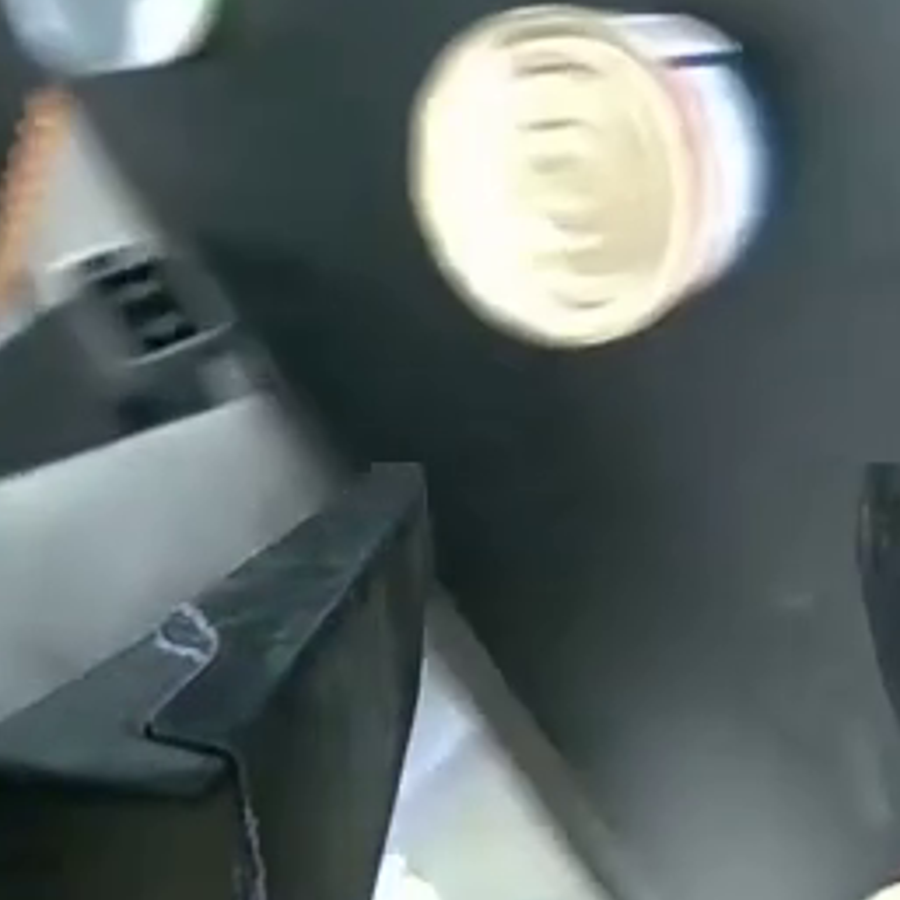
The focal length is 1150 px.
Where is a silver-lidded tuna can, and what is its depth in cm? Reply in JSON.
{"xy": [586, 131], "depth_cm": 29.1}
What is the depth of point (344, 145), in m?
0.408
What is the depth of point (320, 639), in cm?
7.0
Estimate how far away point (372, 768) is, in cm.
8.3
